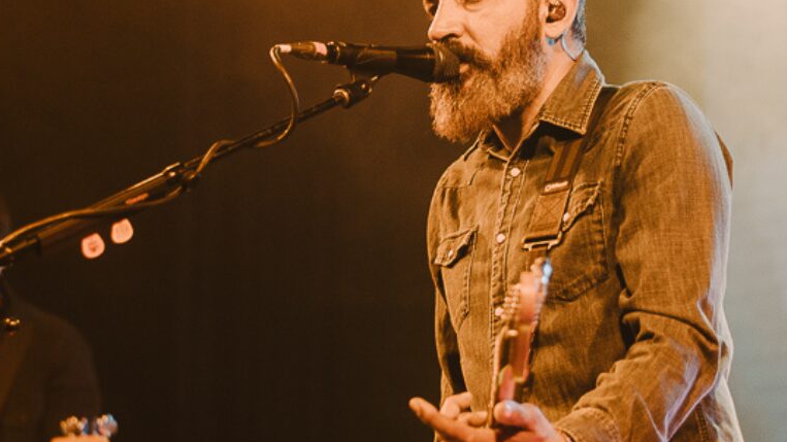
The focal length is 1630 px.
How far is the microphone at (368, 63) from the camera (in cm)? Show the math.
Edges: (279, 55), (458, 59)
Actual size across the view ≈ 30.7 cm
Apparent size = √((458 − 279)² + (59 − 55)²) = 179 px
Distance = focal length × actual size ÷ apparent size = 1630 × 30.7 ÷ 179 = 279.6 cm
